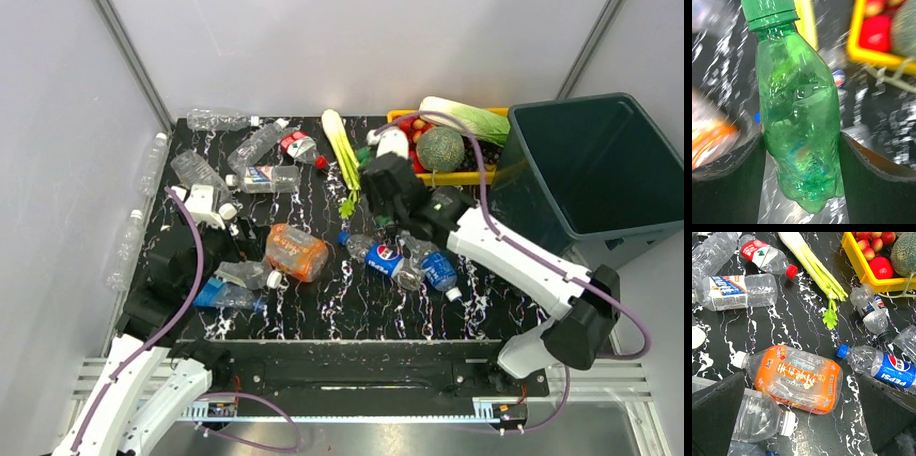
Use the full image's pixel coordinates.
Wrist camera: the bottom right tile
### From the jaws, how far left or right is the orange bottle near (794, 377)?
0.012 metres left

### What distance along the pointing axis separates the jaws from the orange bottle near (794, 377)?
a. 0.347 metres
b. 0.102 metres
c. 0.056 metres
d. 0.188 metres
b

